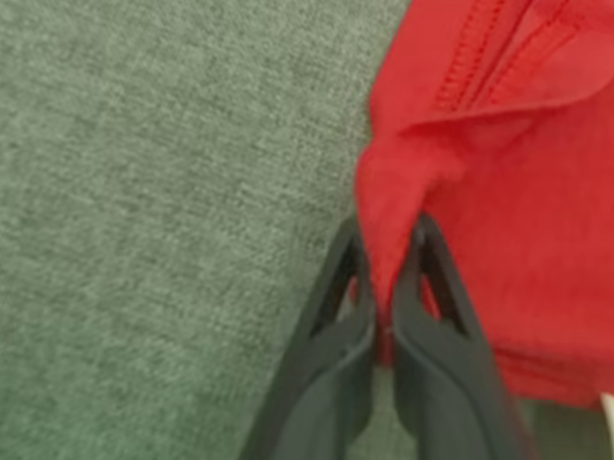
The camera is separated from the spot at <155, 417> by 9.7 centimetres.
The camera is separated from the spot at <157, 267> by 10.2 centimetres.
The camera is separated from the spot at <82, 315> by 9.8 centimetres.
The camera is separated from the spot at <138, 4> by 11.4 centimetres.
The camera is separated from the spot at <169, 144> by 10.8 centimetres.
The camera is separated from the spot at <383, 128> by 11.4 centimetres.
